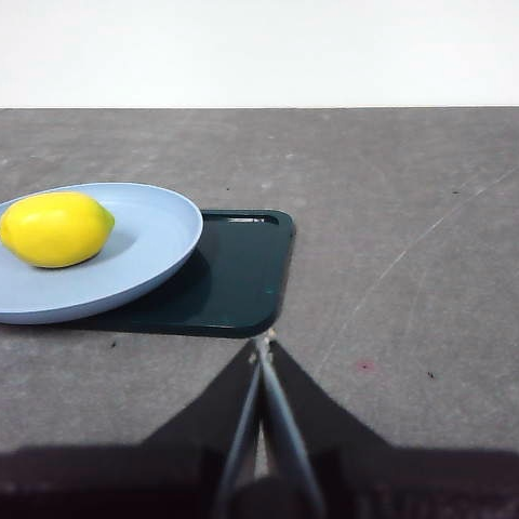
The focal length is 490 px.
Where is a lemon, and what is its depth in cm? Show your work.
Pixel: (54, 229)
Edges: (56, 191), (56, 267)
Apparent size = 267 − 191 = 76 px
Actual size ≈ 5.6 cm
Depth = focal length × actual size ÷ apparent size = 490 × 5.6 ÷ 76 = 36.1 cm
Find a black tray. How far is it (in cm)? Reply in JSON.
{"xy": [225, 294], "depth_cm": 34.6}
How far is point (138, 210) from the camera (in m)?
0.438
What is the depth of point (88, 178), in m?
0.549
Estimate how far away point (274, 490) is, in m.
0.112
